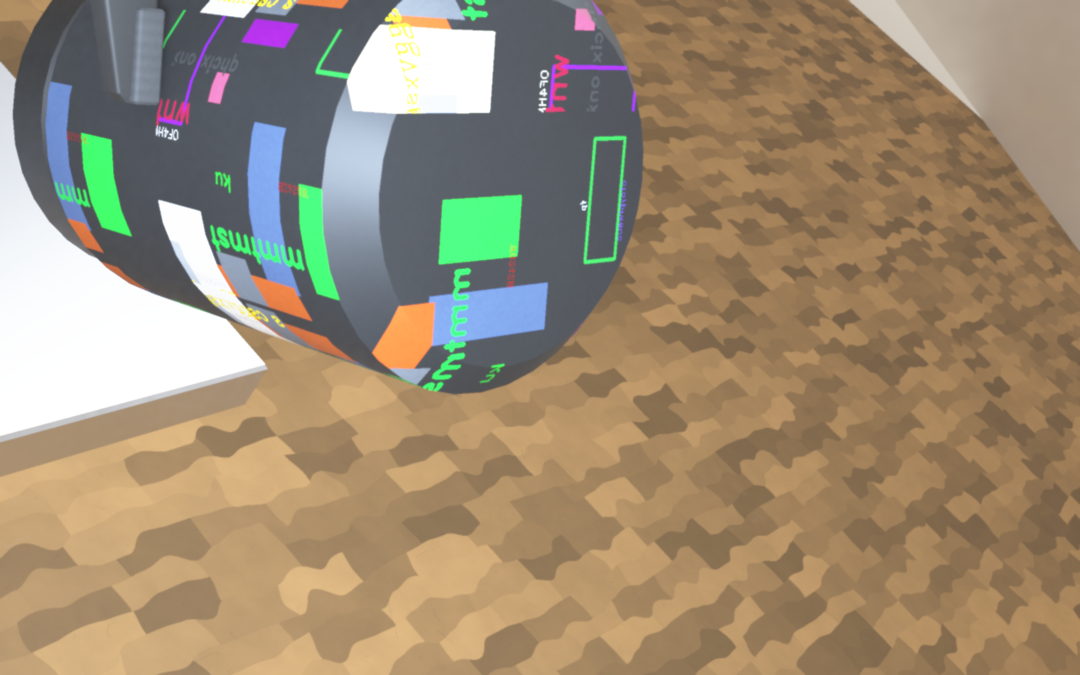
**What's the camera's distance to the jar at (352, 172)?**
Approx. 0.23 metres.

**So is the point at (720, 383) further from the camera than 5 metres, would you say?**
No.

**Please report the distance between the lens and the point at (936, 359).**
Approx. 3.14 metres.

